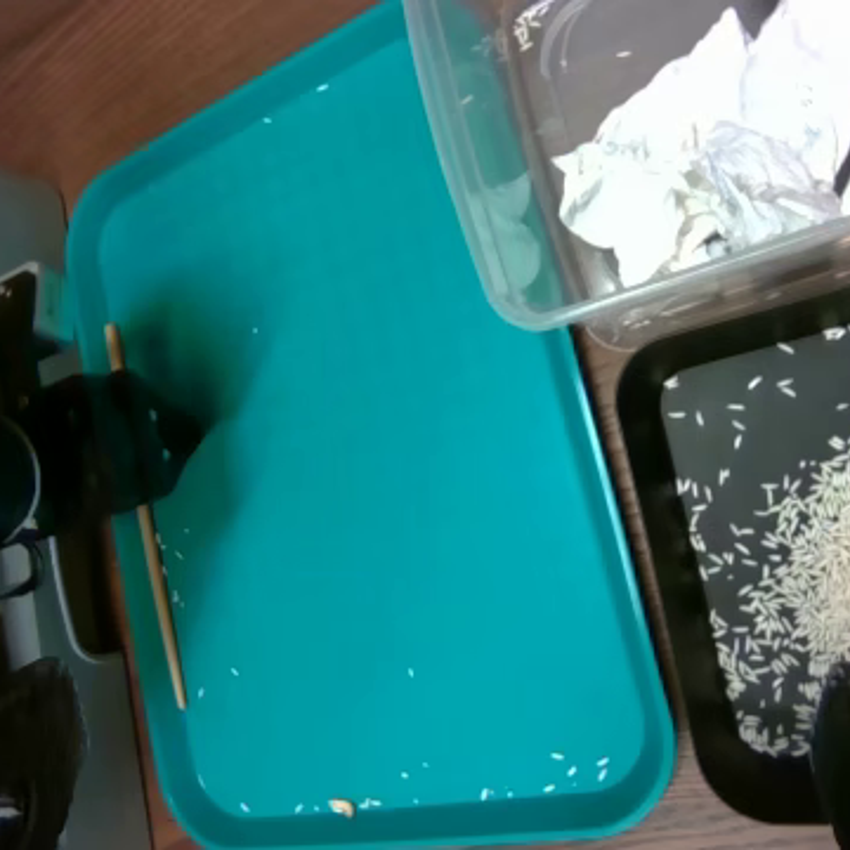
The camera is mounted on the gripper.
Prompt: how much do i slide the jaws over and up or down so they're lined up on the paper located at column 700, row 175
Response: right 9.7 cm, up 3.5 cm

Prompt: What advance is still needed to bring the fingertips level with the chopstick?
Response: 38.7 cm

Prompt: How far laterally do the gripper fingers have to travel to be aligned with the chopstick?
Response: left 21.2 cm

Prompt: What's the along-axis gap between the gripper tips and the paper located at column 700, row 175?
Response: 23.6 cm

